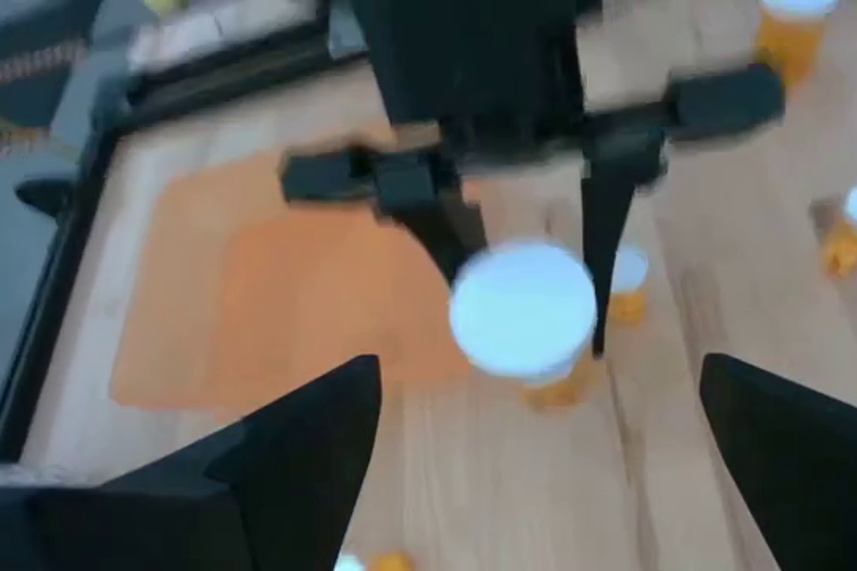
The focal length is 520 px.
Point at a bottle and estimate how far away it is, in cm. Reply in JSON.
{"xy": [791, 30], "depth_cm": 32.5}
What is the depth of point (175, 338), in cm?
38.3
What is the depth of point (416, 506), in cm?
31.8
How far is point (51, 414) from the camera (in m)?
0.434
